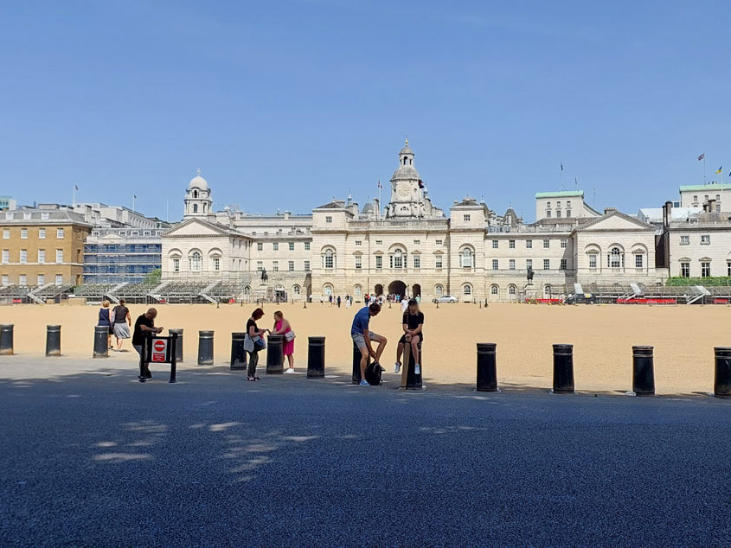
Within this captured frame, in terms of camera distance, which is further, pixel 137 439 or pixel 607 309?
pixel 607 309

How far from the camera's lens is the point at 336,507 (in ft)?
18.1

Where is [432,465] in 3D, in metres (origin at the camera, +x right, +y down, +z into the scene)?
(0.62, 1.77, 6.84)

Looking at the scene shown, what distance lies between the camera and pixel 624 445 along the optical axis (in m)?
7.67

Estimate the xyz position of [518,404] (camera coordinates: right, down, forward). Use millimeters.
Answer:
(2300, 1956, 11075)

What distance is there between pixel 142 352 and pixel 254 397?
3197mm

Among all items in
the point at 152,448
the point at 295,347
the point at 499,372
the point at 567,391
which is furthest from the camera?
the point at 295,347

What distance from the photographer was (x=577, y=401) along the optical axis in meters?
11.4

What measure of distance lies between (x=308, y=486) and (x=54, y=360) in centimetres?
1418

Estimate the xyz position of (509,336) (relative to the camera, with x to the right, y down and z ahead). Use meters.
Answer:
(5.37, 2.34, 27.57)

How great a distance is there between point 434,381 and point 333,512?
9290 millimetres

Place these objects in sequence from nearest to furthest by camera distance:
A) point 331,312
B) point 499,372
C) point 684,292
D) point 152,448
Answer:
point 152,448 → point 499,372 → point 331,312 → point 684,292

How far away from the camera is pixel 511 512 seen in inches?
213

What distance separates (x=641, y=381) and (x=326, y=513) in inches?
334

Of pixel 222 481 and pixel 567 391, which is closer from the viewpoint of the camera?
pixel 222 481

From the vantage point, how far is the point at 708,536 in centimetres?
487

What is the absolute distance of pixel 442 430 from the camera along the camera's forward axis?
863cm

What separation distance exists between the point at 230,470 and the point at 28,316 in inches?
1719

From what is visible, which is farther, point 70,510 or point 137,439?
point 137,439

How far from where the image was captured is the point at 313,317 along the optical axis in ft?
148

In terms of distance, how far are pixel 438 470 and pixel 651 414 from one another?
4552mm

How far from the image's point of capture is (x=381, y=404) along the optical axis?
36.0ft

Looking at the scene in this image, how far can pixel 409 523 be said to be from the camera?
17.0 ft
